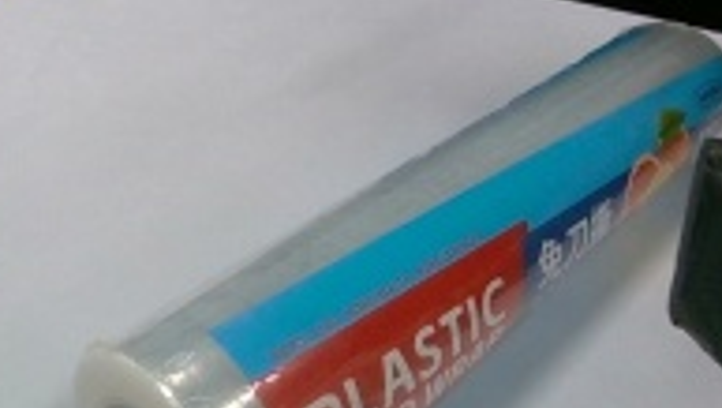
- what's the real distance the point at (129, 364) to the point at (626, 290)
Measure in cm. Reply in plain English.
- Estimated: 20.0 centimeters.
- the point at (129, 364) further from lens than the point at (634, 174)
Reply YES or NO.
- NO.
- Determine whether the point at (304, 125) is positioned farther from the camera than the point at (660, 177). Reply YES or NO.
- YES.
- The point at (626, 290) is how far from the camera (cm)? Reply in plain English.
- I'd say 31.5 centimeters.
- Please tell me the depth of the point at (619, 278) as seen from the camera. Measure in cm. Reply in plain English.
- Roughly 32.0 centimeters from the viewpoint.
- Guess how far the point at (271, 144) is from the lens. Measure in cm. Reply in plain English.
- I'd say 36.7 centimeters.
